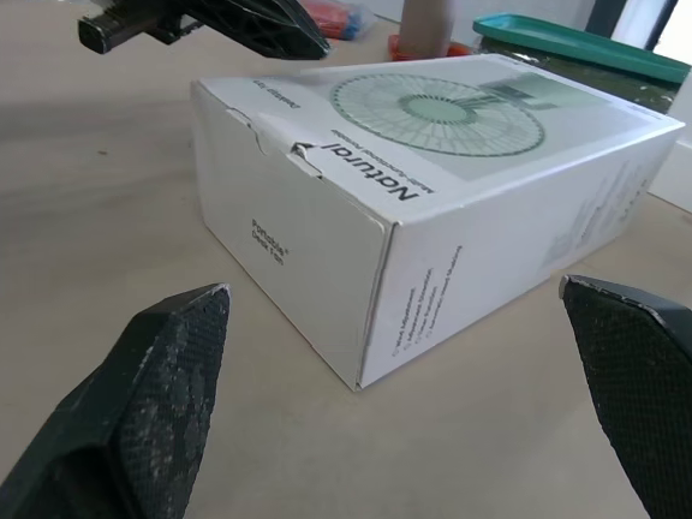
Taking 0.4 metres as the threshold, is the surface at x=358, y=364 beyond it from the camera? Return a boolean.

false

Work out how far the surface at x=407, y=73 is from the camera's viewpoint. (Unit: m)

0.270 metres

distance from camera to the surface at x=84, y=19 in m?

0.187 metres

I'd like the distance from the camera to the surface at x=250, y=31. (Unit: m)

0.209 metres

How much distance separates the camera from the surface at x=195, y=270 in m?

0.240 metres

camera distance: the surface at x=643, y=137 less than the surface at x=412, y=383? Return a boolean.

false

